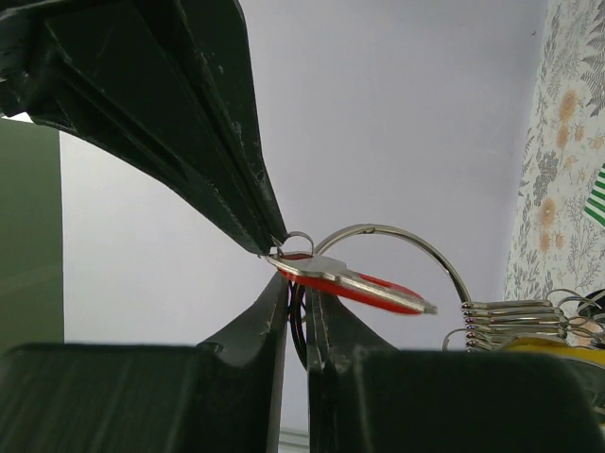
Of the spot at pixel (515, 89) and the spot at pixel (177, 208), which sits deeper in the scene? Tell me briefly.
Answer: I'd go with the spot at pixel (177, 208).
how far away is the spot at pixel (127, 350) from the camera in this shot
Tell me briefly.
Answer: 1.3 inches, roughly.
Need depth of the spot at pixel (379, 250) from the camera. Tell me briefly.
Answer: Roughly 28.1 inches.
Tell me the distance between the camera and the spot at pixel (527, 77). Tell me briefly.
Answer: 24.3 inches or so.
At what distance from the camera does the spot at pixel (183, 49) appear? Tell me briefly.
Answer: 3.8 inches.
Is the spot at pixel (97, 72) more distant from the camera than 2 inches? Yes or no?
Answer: Yes
